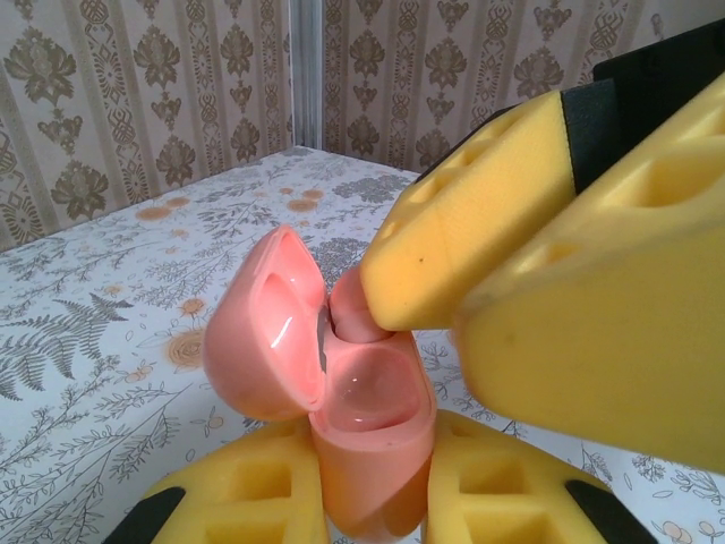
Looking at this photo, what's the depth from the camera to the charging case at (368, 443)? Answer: 2.6 in.
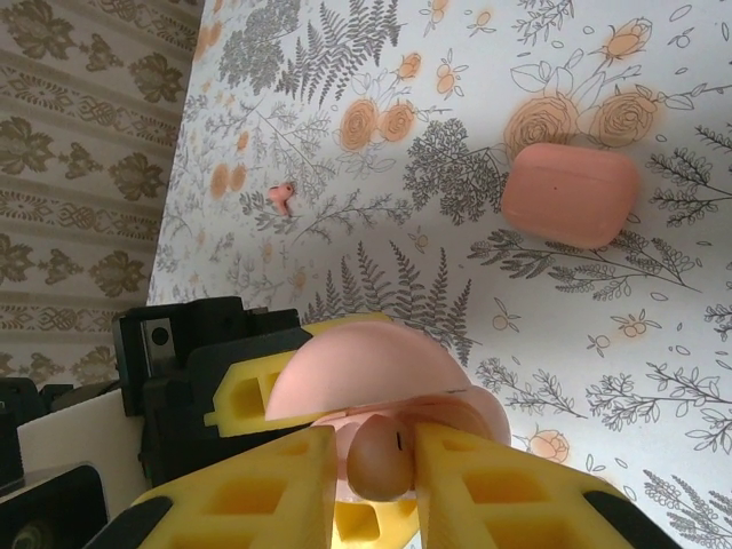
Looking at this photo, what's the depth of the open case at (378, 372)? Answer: 3.3 in.
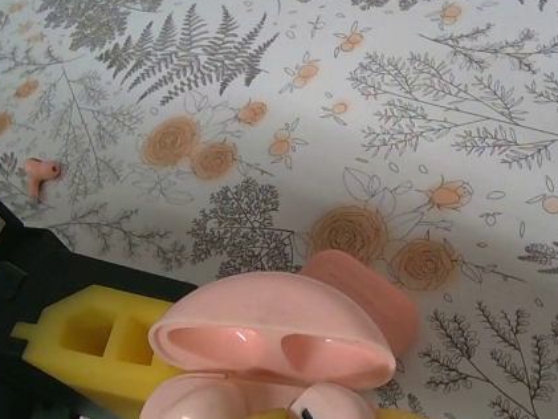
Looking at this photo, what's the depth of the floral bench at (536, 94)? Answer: 10.3 in.
